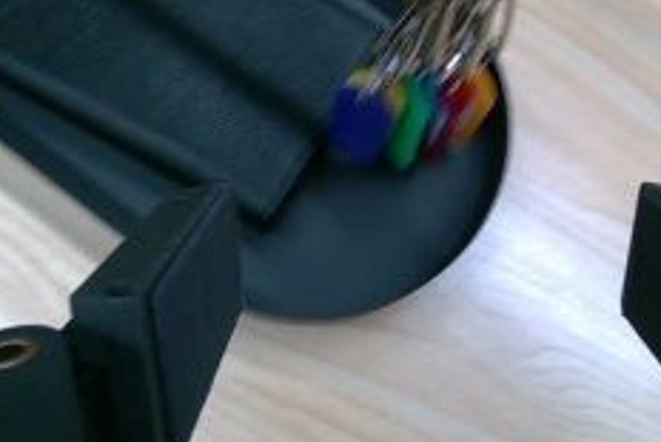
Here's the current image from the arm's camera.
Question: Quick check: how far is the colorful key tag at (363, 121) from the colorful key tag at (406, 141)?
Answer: 2 cm

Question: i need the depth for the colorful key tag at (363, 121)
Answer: 23 cm

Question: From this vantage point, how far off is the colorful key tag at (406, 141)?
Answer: 24 cm

